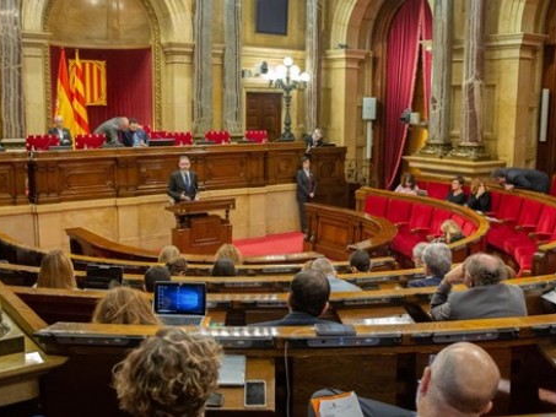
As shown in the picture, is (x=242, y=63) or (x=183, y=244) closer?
(x=183, y=244)

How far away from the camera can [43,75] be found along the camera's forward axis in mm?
11437

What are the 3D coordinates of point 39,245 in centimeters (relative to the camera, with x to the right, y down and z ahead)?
(-294, 46, 934)

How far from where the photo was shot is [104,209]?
9791 millimetres

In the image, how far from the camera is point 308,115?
13556mm

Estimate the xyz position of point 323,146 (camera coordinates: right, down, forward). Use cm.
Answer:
(74, -100, 1227)

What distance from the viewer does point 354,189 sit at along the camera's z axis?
501 inches

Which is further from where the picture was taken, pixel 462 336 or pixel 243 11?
pixel 243 11

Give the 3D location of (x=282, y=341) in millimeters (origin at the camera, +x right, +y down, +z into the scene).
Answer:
(19, 509, 2898)

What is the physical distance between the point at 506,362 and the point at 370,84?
1143 centimetres

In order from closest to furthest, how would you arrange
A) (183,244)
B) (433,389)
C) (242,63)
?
(433,389) → (183,244) → (242,63)

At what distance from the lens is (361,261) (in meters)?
5.69

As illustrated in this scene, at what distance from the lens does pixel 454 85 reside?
1147cm

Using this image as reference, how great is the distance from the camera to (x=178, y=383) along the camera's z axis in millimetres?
1876

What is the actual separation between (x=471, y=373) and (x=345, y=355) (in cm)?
99

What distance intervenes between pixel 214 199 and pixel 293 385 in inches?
269

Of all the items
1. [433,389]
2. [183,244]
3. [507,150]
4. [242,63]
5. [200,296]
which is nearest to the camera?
[433,389]

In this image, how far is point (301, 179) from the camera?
37.7 feet

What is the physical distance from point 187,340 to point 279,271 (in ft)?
12.4

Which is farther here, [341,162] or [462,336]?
[341,162]

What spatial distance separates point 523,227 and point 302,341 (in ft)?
19.7

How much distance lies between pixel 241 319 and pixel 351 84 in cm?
1042

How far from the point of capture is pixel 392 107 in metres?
13.9
